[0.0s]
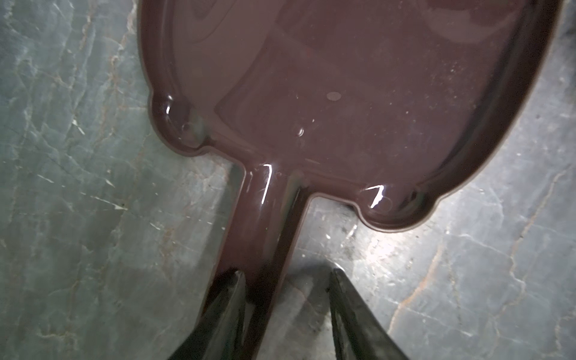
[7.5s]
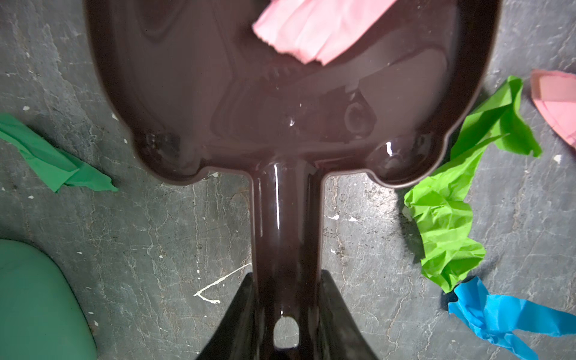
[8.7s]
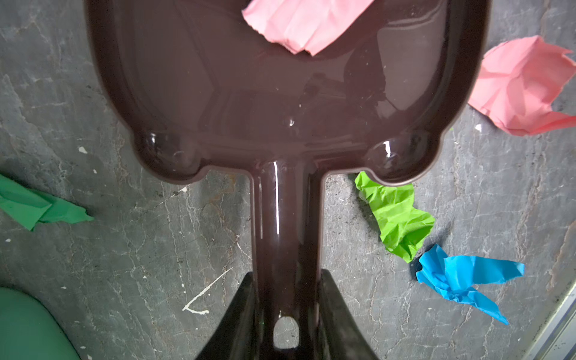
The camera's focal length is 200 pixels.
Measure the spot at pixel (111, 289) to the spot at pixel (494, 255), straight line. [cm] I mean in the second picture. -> 33.2 centimetres
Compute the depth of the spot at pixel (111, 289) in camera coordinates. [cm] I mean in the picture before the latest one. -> 19.5 centimetres
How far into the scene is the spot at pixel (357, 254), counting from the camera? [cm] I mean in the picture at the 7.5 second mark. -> 15.8 centimetres
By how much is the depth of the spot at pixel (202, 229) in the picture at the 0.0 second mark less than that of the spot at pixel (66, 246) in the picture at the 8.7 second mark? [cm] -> 7.5 centimetres
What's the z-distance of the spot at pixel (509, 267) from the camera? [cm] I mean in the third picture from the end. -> 9.4 centimetres
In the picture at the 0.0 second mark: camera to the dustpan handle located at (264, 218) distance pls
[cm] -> 9.4 centimetres
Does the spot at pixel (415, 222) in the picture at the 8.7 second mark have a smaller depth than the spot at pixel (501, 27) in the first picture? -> No
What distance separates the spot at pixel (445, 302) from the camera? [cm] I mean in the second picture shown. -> 16.6 centimetres
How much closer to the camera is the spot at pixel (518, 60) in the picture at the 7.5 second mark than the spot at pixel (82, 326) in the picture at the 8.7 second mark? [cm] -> 8.9 centimetres
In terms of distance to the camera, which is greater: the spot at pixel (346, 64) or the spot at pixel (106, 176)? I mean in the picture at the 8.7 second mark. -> The spot at pixel (106, 176)
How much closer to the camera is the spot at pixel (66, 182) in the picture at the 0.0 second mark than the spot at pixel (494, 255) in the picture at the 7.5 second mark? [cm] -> 4.7 centimetres
